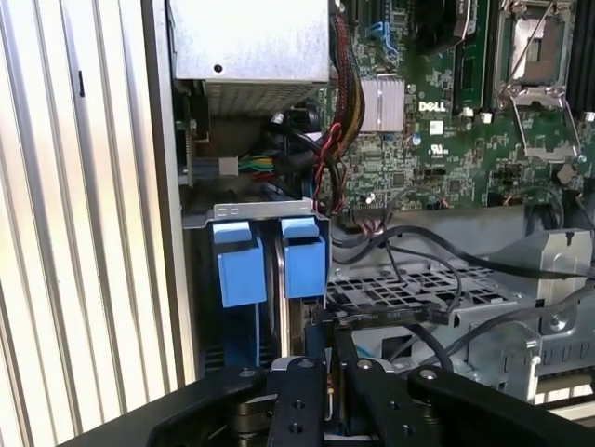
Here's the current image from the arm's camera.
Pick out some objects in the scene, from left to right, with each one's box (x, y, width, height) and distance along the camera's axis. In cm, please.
silver heat sink: [169, 0, 160, 117]; 14.4 cm
multicolored wire bundle: [239, 156, 35, 18]; 22.7 cm
black cable: [264, 122, 77, 92]; 22.7 cm
black cable: [267, 177, 35, 23]; 26.0 cm
multicolored wire bundle: [312, 13, 52, 200]; 23.9 cm
black cable: [331, 234, 37, 15]; 32.1 cm
green motherboard: [343, 0, 252, 212]; 33.0 cm
black cable: [384, 185, 59, 40]; 31.9 cm
black cable: [390, 246, 73, 68]; 26.9 cm
black cable: [405, 324, 49, 48]; 24.0 cm
black cable: [516, 185, 49, 44]; 36.8 cm
black cable: [525, 206, 11, 31]; 37.8 cm
black cable: [542, 206, 20, 24]; 38.1 cm

